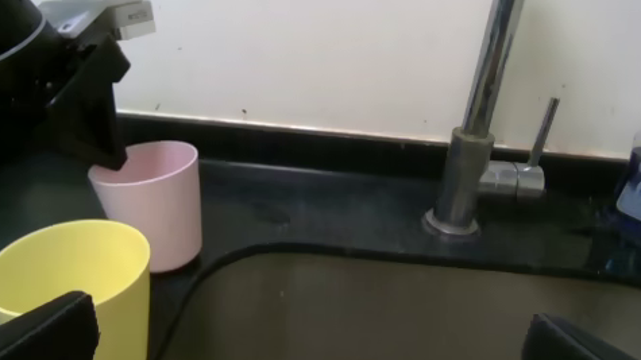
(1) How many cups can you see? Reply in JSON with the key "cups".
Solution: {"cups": 2}
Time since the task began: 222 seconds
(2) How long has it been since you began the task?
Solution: 222 seconds
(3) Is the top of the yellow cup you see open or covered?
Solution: Open
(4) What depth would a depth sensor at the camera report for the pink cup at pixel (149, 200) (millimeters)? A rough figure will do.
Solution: 291
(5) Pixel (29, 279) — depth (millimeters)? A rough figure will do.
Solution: 234
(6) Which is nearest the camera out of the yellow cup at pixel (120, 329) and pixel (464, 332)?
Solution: yellow cup at pixel (120, 329)
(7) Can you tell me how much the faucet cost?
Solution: No, I can't tell its price.
